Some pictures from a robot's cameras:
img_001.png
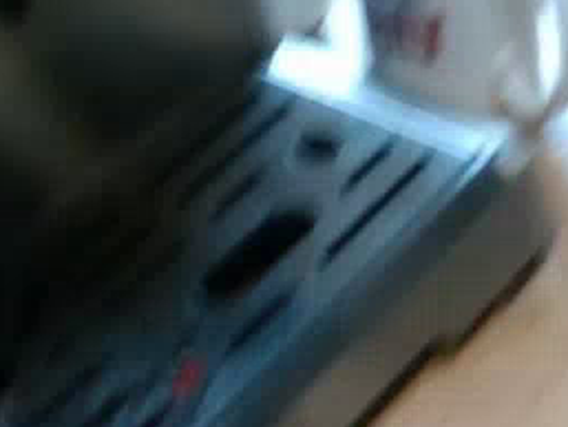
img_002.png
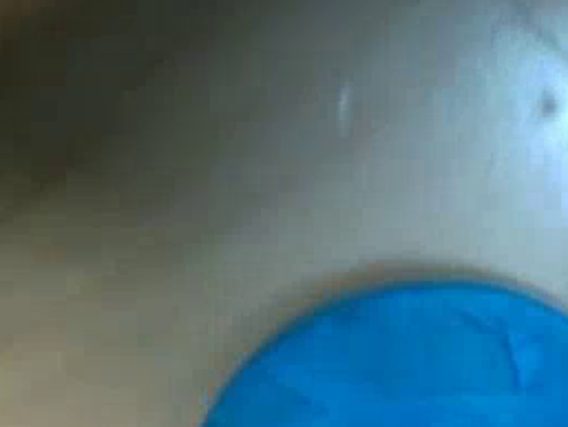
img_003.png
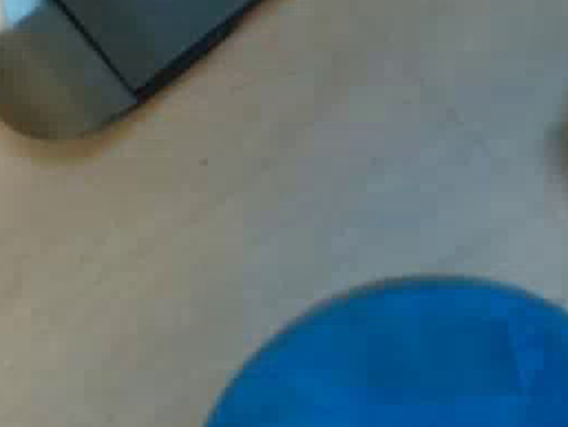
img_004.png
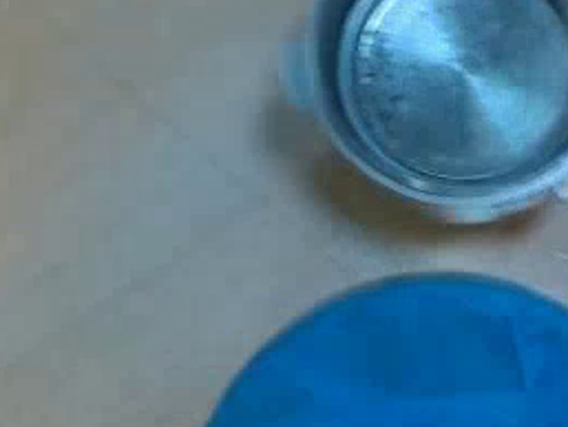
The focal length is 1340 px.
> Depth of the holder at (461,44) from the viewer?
26.1cm
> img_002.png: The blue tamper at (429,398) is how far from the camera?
11.2cm
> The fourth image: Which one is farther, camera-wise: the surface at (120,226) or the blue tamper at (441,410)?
the surface at (120,226)
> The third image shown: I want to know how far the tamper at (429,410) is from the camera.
11.3cm
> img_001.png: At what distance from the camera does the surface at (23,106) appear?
46.2cm
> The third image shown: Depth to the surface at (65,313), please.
28.7cm
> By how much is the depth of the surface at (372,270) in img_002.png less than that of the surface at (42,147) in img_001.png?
33.9cm
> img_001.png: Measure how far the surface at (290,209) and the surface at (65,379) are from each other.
10.0cm
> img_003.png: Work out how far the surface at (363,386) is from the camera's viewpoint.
11.6cm
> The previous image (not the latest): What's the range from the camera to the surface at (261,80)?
29.4cm
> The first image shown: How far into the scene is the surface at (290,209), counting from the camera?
47.0cm
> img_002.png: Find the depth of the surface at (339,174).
13.4cm
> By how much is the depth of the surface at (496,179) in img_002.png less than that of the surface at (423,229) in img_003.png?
14.9cm
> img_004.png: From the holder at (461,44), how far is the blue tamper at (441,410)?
15.8cm
